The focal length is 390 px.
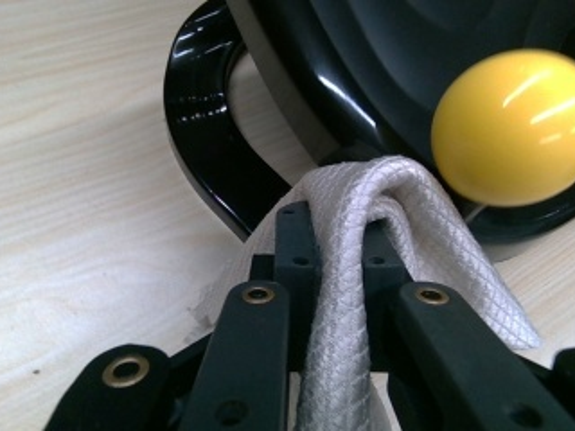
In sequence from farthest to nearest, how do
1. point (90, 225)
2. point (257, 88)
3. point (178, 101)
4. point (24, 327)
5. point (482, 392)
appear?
point (257, 88), point (178, 101), point (90, 225), point (24, 327), point (482, 392)

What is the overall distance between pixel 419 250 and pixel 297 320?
54mm

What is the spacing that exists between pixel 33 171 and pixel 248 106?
132 millimetres

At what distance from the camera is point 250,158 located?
9.06 inches

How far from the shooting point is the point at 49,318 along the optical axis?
0.178 metres

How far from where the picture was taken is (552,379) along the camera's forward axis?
60 millimetres

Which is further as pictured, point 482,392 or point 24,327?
point 24,327

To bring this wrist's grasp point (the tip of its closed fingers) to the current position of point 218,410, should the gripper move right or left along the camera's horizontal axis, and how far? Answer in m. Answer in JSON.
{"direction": "left", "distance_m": 0.018}

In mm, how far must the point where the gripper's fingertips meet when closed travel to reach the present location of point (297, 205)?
14

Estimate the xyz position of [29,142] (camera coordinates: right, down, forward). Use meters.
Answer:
(-0.148, -0.042, 0.222)

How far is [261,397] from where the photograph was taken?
2.02 inches

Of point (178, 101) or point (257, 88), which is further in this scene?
point (257, 88)

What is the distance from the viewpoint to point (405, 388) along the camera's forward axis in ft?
0.239

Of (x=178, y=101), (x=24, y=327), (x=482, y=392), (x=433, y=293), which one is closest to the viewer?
(x=482, y=392)

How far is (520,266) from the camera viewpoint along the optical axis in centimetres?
22.8

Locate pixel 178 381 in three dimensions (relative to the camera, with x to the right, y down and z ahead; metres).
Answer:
(-0.018, 0.028, 0.065)

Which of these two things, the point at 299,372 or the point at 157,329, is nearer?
the point at 299,372

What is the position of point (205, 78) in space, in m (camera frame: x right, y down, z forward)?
(-0.053, -0.090, 0.253)

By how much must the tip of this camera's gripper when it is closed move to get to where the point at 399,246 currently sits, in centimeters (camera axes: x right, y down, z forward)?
(2.2, 0.1, -0.3)

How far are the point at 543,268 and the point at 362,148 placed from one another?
0.182 m

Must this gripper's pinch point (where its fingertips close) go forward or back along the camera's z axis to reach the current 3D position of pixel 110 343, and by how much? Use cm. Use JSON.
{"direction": "forward", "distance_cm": 6.3}

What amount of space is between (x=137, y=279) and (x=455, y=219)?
0.151 metres

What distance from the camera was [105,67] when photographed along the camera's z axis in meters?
0.260

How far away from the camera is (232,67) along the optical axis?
27.3 cm

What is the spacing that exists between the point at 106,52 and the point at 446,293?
278 millimetres

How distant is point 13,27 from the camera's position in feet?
0.872

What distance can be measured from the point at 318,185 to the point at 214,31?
0.206 metres
